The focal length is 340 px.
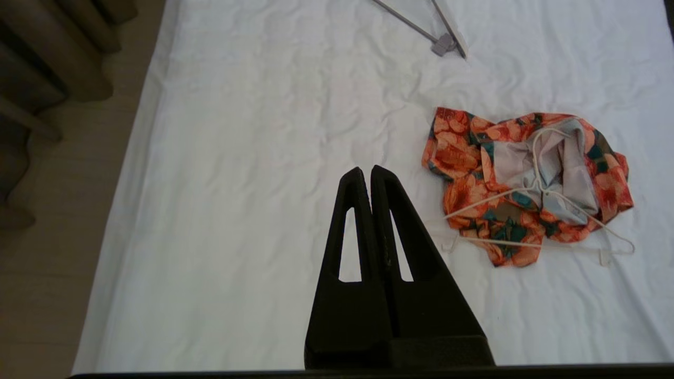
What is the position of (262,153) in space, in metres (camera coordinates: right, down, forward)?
(-0.139, -0.073, 0.639)

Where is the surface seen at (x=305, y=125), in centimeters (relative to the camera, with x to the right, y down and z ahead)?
(-6.1, -13.1, 66.6)

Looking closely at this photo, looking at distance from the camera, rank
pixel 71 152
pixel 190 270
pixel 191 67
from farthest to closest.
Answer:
pixel 71 152, pixel 191 67, pixel 190 270

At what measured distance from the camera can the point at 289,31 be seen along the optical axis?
2.359ft

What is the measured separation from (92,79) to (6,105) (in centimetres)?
27.4

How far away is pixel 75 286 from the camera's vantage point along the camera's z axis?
3.627 ft

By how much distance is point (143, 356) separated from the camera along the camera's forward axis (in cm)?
50.7

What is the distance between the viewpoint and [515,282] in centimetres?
60.7

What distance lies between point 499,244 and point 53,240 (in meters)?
1.36

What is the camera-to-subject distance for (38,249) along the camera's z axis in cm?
112.9

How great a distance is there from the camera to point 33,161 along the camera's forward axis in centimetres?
119.9

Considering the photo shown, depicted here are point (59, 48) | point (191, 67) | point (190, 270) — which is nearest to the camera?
point (190, 270)

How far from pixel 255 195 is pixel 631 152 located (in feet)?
2.54

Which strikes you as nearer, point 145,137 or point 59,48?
point 145,137

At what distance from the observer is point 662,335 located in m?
0.60

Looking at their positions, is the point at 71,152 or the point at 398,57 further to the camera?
the point at 71,152

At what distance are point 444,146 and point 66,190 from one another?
128.2 cm

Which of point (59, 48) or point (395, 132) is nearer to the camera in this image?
point (395, 132)

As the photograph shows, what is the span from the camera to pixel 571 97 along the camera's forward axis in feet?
2.39

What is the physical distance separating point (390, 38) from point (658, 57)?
0.63 m

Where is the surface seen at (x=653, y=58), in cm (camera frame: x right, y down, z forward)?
(73.1, -31.0, 77.8)

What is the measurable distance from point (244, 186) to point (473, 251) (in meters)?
0.43

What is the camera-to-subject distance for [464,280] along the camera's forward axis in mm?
601
